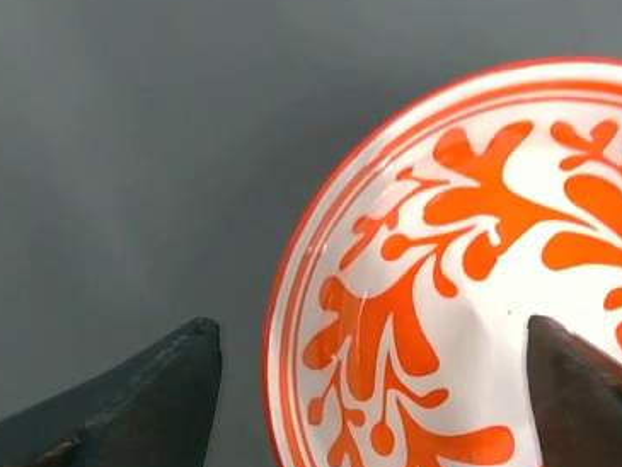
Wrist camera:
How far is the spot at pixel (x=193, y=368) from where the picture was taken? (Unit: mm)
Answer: Estimated at 129 mm.
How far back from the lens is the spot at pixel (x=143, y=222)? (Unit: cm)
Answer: About 18.2 cm from the camera.
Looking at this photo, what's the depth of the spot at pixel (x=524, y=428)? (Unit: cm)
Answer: I'd say 16.0 cm.
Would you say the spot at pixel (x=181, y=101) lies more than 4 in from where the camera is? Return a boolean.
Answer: true
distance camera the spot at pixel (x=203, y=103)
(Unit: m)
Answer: That's 0.181 m.
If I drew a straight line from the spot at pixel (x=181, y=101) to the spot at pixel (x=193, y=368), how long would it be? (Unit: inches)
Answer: Around 3.2 in, point to point.
